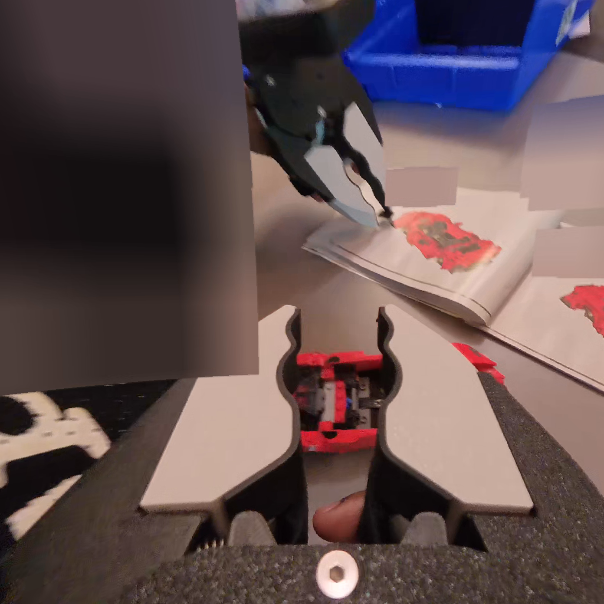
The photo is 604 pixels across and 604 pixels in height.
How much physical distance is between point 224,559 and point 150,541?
0.60 inches

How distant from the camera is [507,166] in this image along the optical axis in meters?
0.339

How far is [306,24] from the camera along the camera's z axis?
20.8 centimetres

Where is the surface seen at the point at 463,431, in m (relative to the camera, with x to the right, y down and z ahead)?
(0.036, 0.029, 0.070)

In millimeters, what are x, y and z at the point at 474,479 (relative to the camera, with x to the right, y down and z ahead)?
(34, 34, 60)

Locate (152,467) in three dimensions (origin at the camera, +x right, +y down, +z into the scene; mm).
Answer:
(-28, 33, 69)

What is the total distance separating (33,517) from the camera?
158mm

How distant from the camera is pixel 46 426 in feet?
0.627

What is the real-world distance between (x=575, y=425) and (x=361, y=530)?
0.157m

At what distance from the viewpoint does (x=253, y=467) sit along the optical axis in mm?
67

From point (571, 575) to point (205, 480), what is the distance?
0.063m

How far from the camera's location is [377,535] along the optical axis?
113 mm

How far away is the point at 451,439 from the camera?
69 millimetres

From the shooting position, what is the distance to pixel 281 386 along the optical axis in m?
0.088

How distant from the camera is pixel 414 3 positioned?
0.489m
